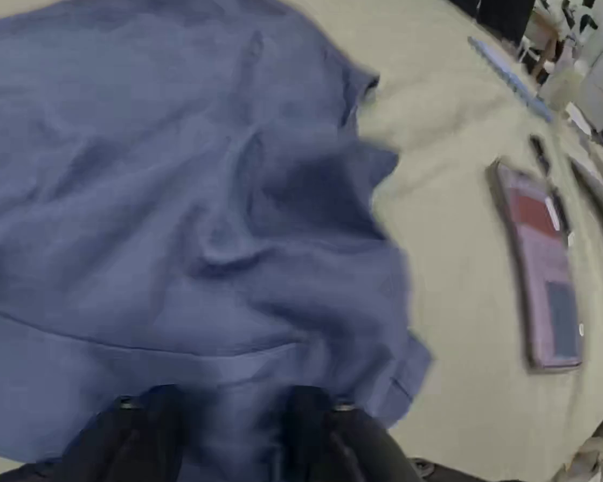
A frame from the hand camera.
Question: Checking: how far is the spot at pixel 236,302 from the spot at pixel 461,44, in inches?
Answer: about 21.2 inches

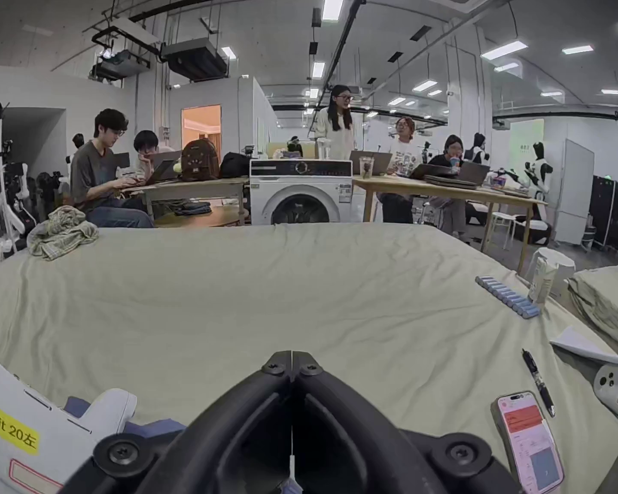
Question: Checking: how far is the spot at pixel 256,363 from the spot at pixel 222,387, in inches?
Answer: about 2.5 inches

